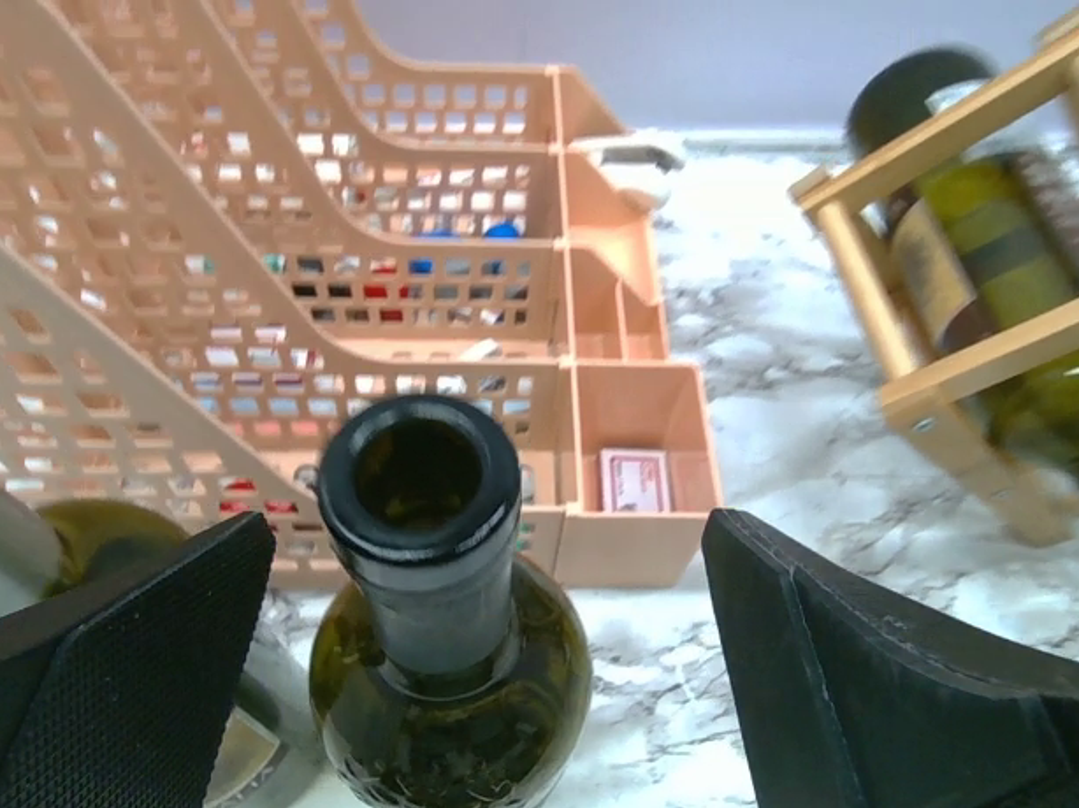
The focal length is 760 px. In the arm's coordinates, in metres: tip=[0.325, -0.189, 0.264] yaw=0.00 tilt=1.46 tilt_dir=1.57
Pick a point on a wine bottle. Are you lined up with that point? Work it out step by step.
Wine bottle: pixel (452, 668)
Going straight down, the gripper lands at: (486, 527)
Error right in the picture ≈ -0.006 m
Error up in the picture ≈ -0.023 m
Picture right, in the arm's axes = (cos(yaw), sin(yaw)) = (cos(0.00), sin(0.00)) = (1.000, 0.000)
Picture up, in the arm's axes = (-sin(yaw), cos(yaw)) = (0.000, 1.000)
Move = error right · picture right + error up · picture up = -0.006 · (1.000, 0.000) + (-0.023) · (0.000, 1.000) = (-0.006, -0.023) m
Goal = tip + move = (0.325, -0.189) + (-0.006, -0.023) = (0.319, -0.212) m
Length of the move = √((-0.006)² + (-0.023)²) = 0.024 m
Lined up (within 0.02 m)? 0.024 ≥ 0.02, so no
